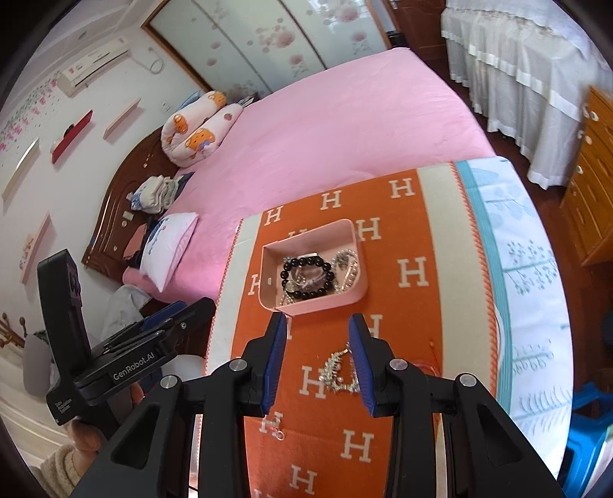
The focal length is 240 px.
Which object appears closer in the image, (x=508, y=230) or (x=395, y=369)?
(x=395, y=369)

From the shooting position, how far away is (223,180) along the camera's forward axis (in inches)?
44.16

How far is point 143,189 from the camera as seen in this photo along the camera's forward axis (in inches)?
61.06

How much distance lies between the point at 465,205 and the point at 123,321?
177.9 centimetres

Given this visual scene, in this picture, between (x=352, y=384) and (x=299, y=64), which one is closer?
(x=352, y=384)

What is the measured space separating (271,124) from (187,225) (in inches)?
29.11

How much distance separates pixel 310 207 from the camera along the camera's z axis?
1.720 ft

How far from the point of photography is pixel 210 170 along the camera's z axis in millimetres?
1311

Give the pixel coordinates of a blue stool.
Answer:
[586,433]

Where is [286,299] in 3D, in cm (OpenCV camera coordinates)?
(-4.7, 7.0, 42.8)

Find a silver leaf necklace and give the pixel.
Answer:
(339,372)

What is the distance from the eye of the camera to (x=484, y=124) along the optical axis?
3.819ft

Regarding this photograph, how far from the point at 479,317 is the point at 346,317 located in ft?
0.695

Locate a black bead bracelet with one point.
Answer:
[307,277]

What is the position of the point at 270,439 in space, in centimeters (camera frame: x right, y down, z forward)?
(-7.2, 31.1, 32.0)

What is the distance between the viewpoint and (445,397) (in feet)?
0.208

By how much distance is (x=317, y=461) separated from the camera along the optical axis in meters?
0.272

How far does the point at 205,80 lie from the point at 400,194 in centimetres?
374.0

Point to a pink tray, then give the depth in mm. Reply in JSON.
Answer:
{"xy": [326, 301], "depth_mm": 375}

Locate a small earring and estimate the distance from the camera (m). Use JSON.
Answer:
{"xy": [278, 432], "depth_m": 0.323}

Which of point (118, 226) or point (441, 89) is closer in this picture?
point (441, 89)

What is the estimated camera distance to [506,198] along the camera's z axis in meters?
0.316
